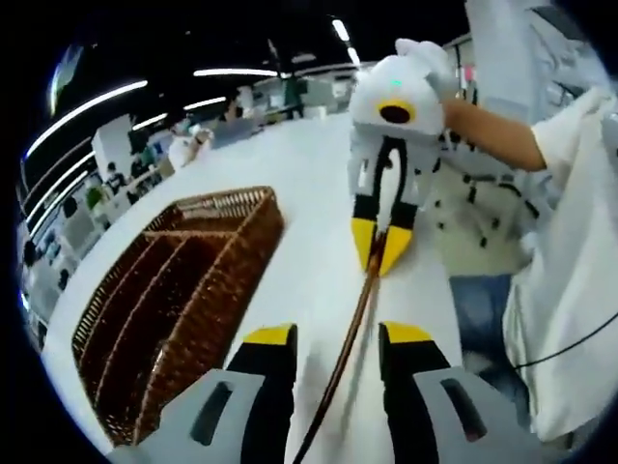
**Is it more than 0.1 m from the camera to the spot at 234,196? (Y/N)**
Y

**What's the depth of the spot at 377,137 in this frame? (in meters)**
0.164 m

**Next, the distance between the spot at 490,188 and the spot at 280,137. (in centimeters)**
208.8 cm

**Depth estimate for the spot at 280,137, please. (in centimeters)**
85.4 cm

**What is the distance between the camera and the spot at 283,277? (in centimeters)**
19.8 cm

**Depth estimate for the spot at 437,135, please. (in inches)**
5.1 in

